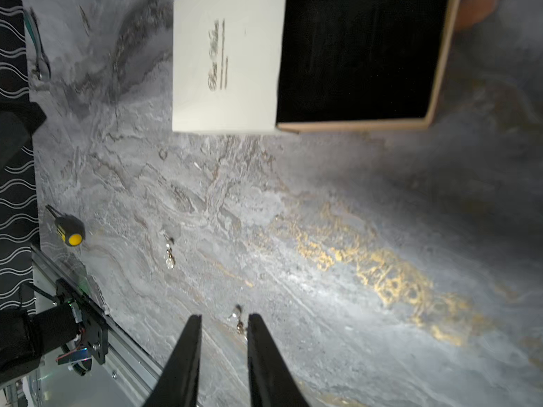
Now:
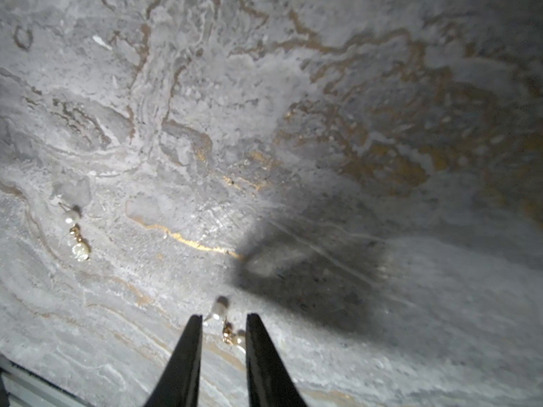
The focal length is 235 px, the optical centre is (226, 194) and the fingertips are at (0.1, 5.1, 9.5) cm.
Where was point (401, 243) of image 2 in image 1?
[325, 294]
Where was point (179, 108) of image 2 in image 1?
[228, 203]
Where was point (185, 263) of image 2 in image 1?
[222, 281]
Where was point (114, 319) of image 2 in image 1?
[180, 307]
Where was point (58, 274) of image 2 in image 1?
[155, 273]
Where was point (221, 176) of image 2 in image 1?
[244, 240]
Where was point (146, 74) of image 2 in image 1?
[215, 184]
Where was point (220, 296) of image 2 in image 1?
[238, 304]
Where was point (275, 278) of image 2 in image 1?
[266, 300]
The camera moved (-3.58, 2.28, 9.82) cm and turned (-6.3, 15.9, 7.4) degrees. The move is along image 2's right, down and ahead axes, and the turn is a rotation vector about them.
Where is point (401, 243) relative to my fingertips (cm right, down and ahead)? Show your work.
Match in image 1: (325, 294)
Lens distortion: small
Corrected for the turn = (325, 294) rotated by (6.3, -15.9, -7.4) degrees = (262, 250)
Shift in x = 262 − 401 = -139 px
Pixels from centre = 262 − 226 = 36 px
Depth = (focal length × move right − pixels from centre × move ahead) ÷ shift = (235 × (-3.58) − 36 × 9.82) ÷ (-139) = (-841.3 − 353.52) ÷ (-139) = -1194.82 ÷ (-139) = 8.6 cm
Right of the camera = (x − centre x) × depth ÷ focal length = (401 − 226) × 8.6 ÷ 235 = 6.4 cm
Down from the camera = (y − centre y) × depth ÷ focal length = (243 − 194) × 8.6 ÷ 235 = 1.8 cm
Offset = (right, down, depth) − fingertips = (6.4, 1.8, 8.6) − (0.1, 5.1, 9.5) = (6.3, -3.3, -0.9) cm
Would the fingertips close on that exact spot? no
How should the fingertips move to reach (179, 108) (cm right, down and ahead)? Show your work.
Match in image 1: (228, 203)
Lens distortion: small, but non-square pixels can throw off triangulation
Depth by eye ≈ 10.2 cm
Right of the camera ≈ -2.0 cm
Down from the camera ≈ -3.5 cm
Offset = (right, down, depth) − fingertips = (-2.0, -3.5, 10.2) − (0.1, 5.1, 9.5) = (-2.1, -8.6, 0.7) cm
Would the fingertips close on that exact spot? no
